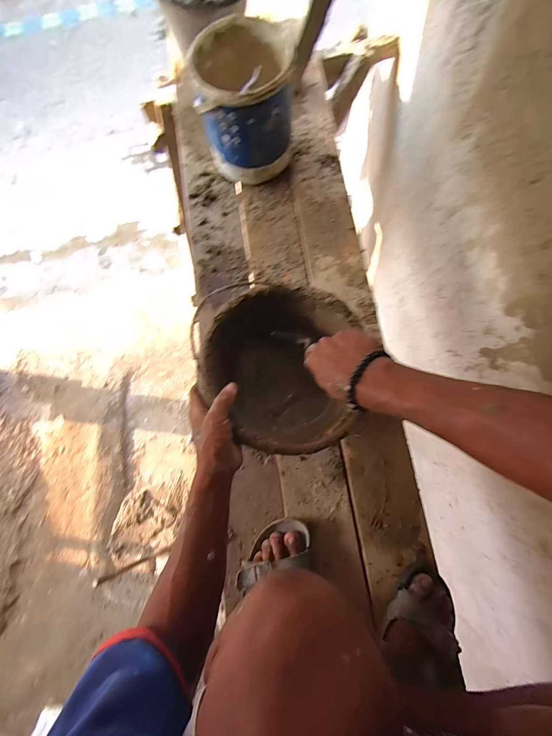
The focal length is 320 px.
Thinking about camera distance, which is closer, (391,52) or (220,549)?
(220,549)

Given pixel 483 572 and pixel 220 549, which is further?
pixel 483 572

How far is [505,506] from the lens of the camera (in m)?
0.815

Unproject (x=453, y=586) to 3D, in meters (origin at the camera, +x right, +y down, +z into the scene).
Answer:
(0.646, 0.796, 1.176)

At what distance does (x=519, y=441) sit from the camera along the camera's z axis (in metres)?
0.226

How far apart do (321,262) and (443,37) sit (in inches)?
23.70

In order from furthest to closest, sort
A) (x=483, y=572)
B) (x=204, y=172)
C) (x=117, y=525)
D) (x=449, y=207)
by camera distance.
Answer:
(x=117, y=525) → (x=483, y=572) → (x=449, y=207) → (x=204, y=172)

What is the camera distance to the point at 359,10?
5.999ft

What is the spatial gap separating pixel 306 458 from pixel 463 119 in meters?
0.809

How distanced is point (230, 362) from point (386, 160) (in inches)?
39.78

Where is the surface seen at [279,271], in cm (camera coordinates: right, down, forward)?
(0.6, -19.9, 66.7)

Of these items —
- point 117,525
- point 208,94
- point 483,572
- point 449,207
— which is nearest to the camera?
point 208,94

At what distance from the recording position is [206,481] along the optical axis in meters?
0.392

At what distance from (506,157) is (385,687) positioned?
82.3 cm

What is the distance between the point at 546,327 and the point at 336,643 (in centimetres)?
68.3

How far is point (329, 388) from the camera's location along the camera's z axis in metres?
0.373

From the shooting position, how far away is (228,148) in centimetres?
63.5

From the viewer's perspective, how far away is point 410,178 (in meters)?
0.958

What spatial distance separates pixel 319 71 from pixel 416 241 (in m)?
0.516

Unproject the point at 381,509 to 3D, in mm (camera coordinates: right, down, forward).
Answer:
(181, 244, 555)

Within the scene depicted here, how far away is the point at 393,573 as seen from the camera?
53.0 centimetres

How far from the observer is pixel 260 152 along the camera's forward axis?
639mm

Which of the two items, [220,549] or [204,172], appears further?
[204,172]
